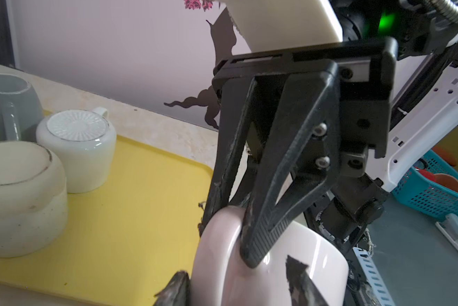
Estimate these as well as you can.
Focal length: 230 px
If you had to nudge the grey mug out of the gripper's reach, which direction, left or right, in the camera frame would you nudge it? Left.
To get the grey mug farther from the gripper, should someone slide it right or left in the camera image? Left.
